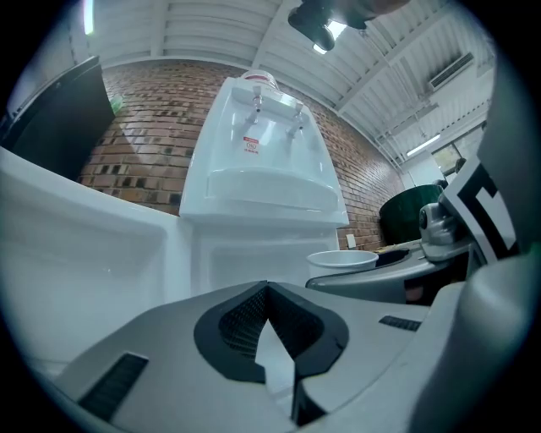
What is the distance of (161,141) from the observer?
0.522 meters

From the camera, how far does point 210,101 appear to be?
2.806 feet

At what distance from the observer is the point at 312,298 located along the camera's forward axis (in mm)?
70

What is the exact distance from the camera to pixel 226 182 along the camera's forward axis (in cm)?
15.5

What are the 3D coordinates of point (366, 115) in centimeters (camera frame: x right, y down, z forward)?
(201.2, -206.2, 191.0)

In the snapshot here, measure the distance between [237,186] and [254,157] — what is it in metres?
0.137

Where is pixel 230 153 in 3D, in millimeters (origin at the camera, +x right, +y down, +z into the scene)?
(-81, -120, 236)

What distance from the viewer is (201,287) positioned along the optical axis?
0.473 ft

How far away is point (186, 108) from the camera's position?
0.704 m

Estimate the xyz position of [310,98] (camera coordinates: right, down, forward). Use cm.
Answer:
(70.2, -202.6, 174.7)

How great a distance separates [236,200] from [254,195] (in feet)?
0.078

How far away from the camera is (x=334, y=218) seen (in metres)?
0.232

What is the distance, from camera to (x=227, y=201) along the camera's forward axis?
0.514ft

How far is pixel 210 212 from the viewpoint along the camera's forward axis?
5.72 inches
